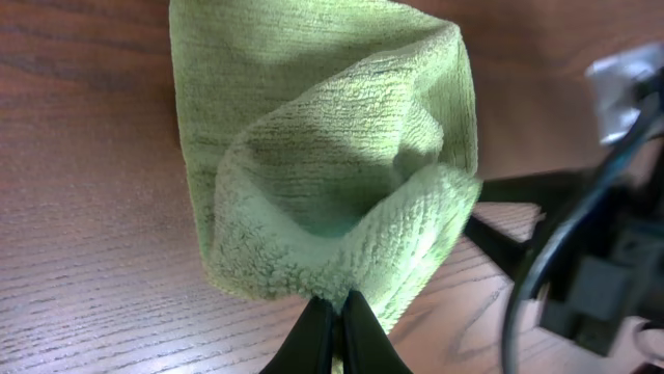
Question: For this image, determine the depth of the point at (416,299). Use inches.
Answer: 10.4 inches

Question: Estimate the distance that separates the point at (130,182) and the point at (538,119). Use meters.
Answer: 0.358 meters

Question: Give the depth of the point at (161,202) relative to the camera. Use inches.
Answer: 7.1 inches

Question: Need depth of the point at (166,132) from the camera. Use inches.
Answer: 7.1 inches

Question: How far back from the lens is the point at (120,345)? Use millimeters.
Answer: 173 millimeters

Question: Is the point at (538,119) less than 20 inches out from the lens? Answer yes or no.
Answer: yes

